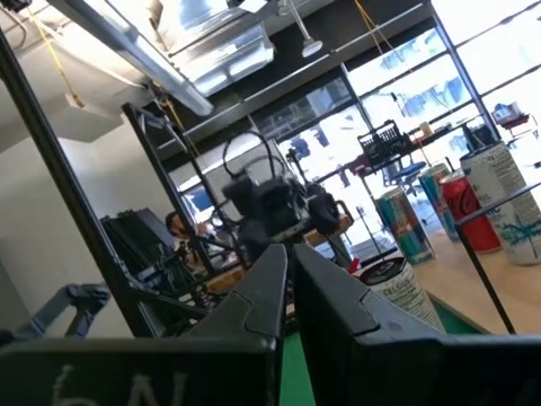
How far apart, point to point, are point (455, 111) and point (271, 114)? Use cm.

around 200.7cm

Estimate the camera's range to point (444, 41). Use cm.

around 398.6cm

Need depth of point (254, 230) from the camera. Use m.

around 0.557m

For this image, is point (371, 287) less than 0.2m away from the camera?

no

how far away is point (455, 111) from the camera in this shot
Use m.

around 3.983m

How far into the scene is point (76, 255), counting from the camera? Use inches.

around 128.8in

